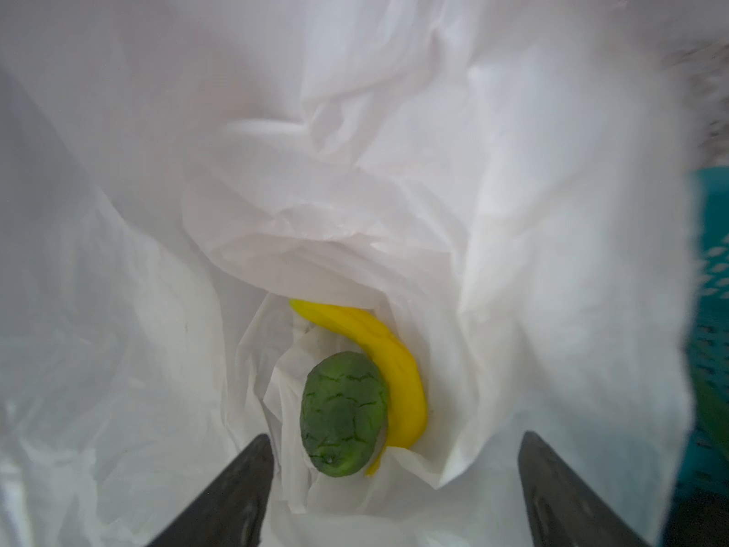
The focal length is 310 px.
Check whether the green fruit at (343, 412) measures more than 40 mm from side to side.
yes
